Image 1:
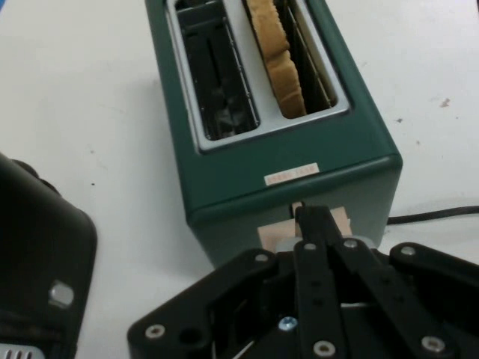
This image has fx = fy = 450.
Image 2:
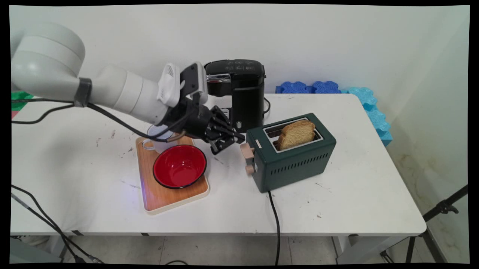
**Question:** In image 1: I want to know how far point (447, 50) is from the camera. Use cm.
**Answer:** 48.4 cm

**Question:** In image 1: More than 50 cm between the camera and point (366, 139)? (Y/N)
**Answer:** N

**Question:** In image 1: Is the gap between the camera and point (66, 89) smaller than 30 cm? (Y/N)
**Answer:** N

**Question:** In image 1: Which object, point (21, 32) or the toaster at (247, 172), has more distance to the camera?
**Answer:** Point (21, 32)

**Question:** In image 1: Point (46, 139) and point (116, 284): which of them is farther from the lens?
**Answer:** Point (46, 139)

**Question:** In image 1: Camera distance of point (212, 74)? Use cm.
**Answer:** 40.6 cm

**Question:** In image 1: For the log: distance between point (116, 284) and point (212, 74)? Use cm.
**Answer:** 20.9 cm

